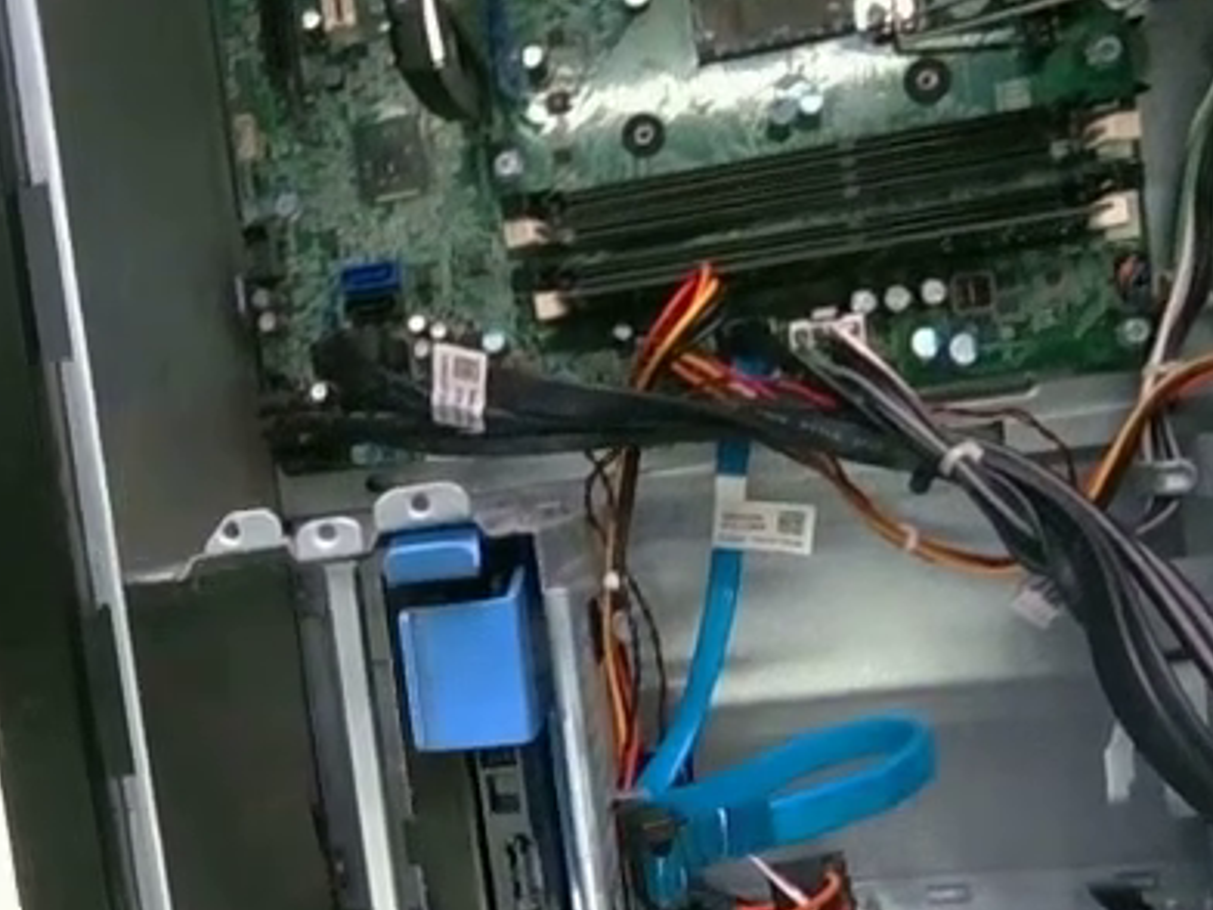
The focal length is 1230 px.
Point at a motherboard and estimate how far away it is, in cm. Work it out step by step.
Pixel: (558, 63)
Edges: (230, 108), (1137, 108)
Size in pixels = 1137 - 230 = 907 px
Real size ~ 24.4 cm
Distance from the camera = focal length * real size / size in pixels = 1230 * 24.4 / 907 = 33.1 cm
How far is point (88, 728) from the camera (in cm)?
22.1
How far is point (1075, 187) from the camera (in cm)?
30.5
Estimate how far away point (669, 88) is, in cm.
33.7
